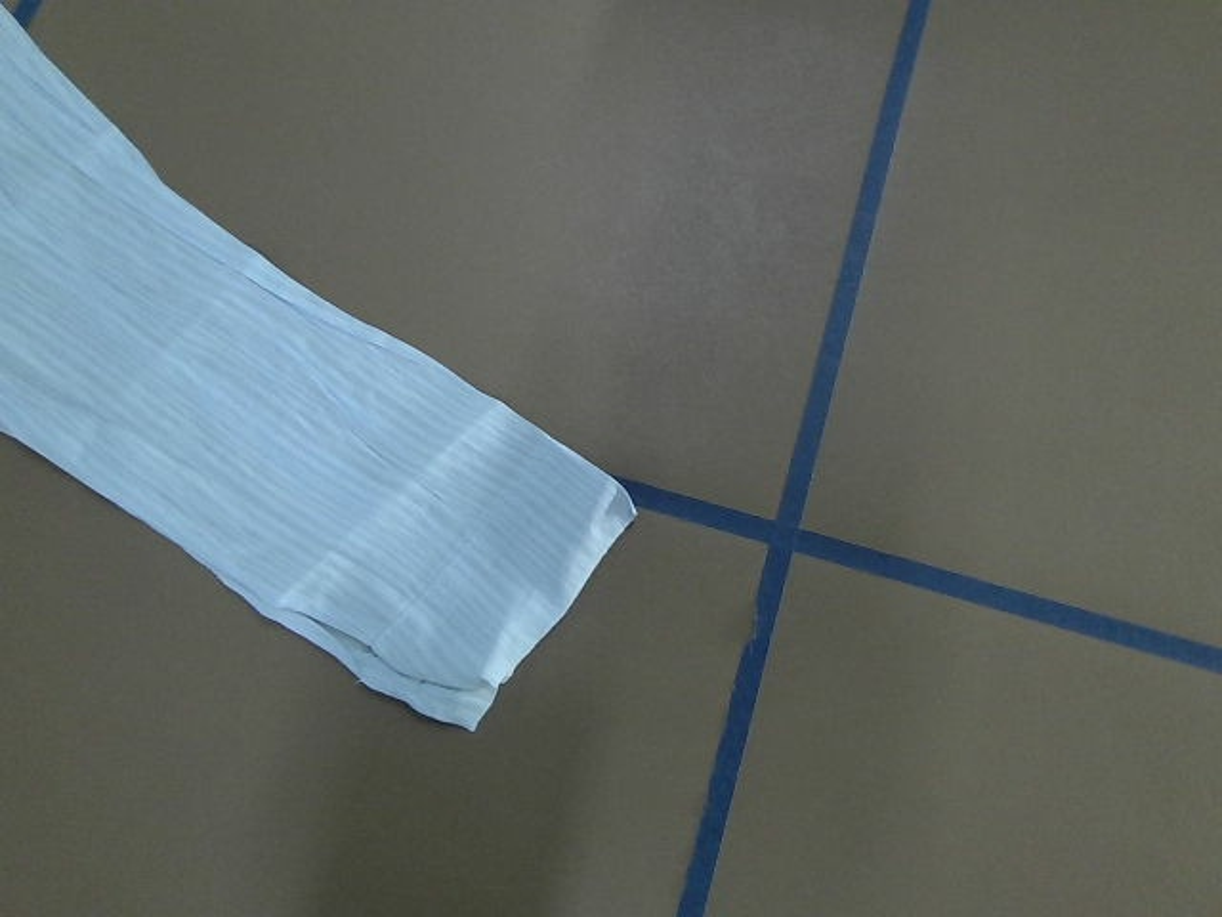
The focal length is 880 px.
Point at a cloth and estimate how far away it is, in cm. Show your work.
Pixel: (363, 495)
Opposite edges: (130, 511), (302, 287)
Size in pixels = sqrt((302 - 130)**2 + (511 - 287)**2) = 282 px
Actual size ~ 11.5 cm
Depth = focal length * actual size / size in pixels = 880 * 11.5 / 282 = 35.9 cm
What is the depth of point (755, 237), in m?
0.39
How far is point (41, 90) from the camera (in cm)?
39.6
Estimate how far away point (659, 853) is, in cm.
33.5
